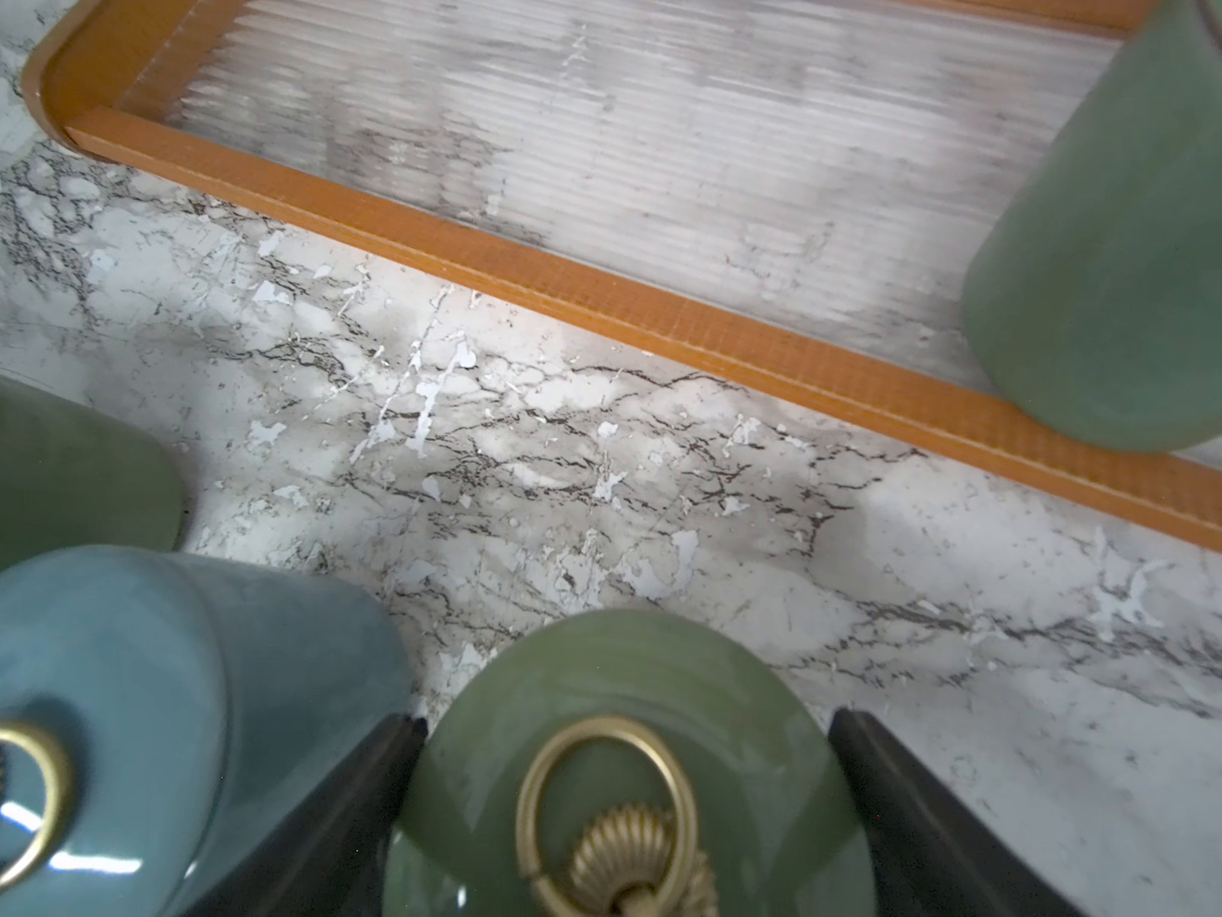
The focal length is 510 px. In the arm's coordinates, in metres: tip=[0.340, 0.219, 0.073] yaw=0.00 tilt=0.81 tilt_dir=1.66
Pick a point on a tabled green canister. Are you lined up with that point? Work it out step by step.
Tabled green canister: at (623, 675)
Where the gripper would land, going straight down: (641, 752)
Offset right in the picture: about -0.002 m
Offset up in the picture: about 0.013 m
Picture right, in the arm's axes = (cos(yaw), sin(yaw)) = (cos(0.00), sin(0.00)) = (1.000, 0.000)
Picture up, in the arm's axes = (-sin(yaw), cos(yaw)) = (0.000, 1.000)
Move = offset right * picture right + offset up * picture up = -0.002 * (1.000, 0.000) + 0.013 * (0.000, 1.000) = (-0.002, 0.013) m
New position = tip + move = (0.340, 0.219) + (-0.002, 0.013) = (0.338, 0.232) m
Distance to move = sqrt((-0.002)^2 + 0.013^2) = 0.013 m
Lined up (within 0.02 m)? 0.013 < 0.02, so yes
